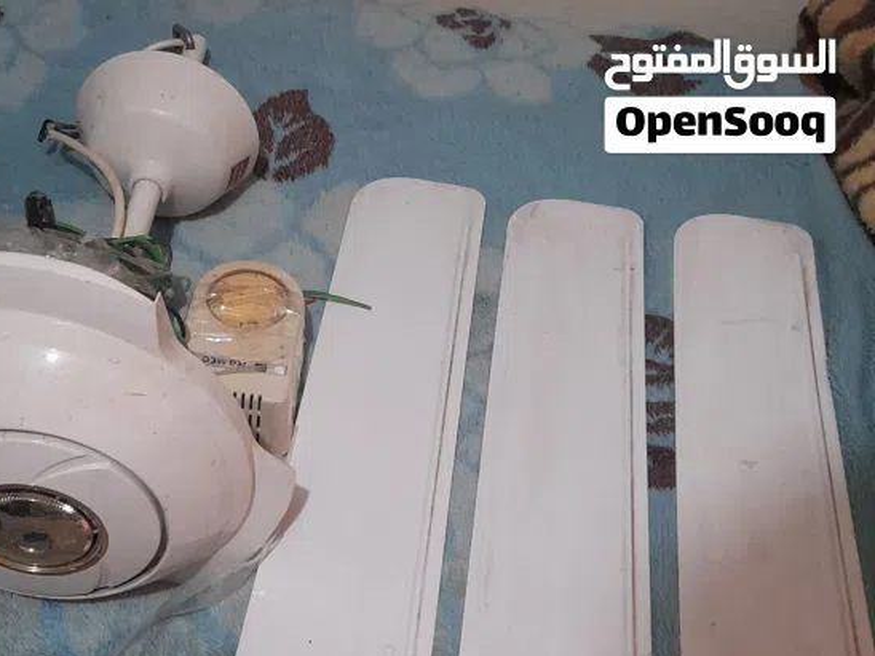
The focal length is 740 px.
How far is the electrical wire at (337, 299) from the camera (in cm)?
64.1
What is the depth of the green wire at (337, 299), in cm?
64.1
